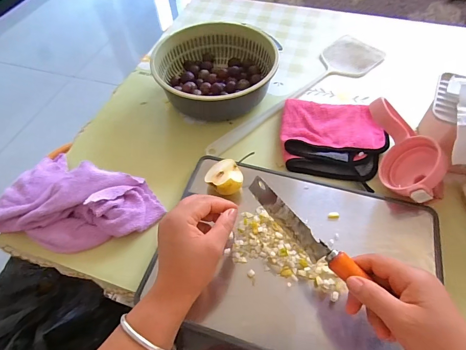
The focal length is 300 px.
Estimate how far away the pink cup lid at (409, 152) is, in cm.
44.3
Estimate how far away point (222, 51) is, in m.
0.538
